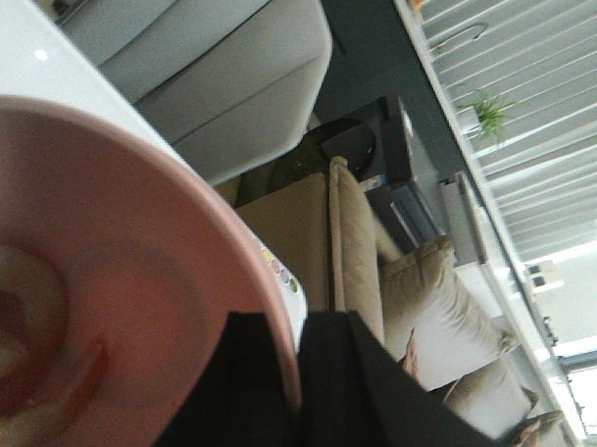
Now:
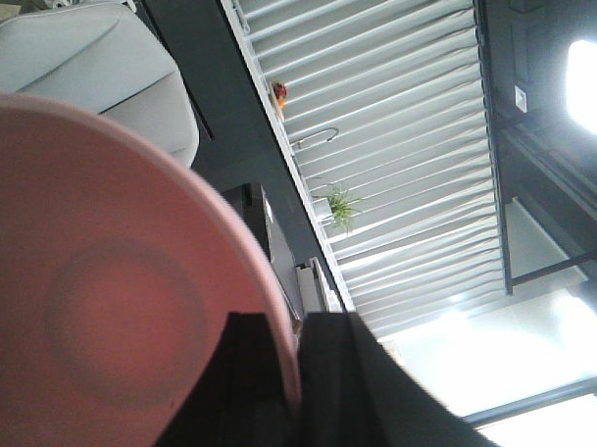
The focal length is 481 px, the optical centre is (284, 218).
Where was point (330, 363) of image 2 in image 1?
on the gripper
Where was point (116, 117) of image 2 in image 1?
[248, 32]
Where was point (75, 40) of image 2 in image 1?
out of view
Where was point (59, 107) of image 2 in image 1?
moved
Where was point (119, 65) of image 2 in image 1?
out of view
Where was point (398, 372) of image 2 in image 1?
on the gripper
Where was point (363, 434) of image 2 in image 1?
on the gripper
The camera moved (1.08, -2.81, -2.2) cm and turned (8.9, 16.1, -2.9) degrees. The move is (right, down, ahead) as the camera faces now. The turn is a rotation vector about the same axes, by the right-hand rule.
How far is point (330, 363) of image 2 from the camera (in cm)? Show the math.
In image 1: it moves with the camera, so can't triangulate
Depth ≈ 9.0 cm
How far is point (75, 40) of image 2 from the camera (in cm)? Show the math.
In image 1: out of view, so can't triangulate
Depth ≈ 90.1 cm
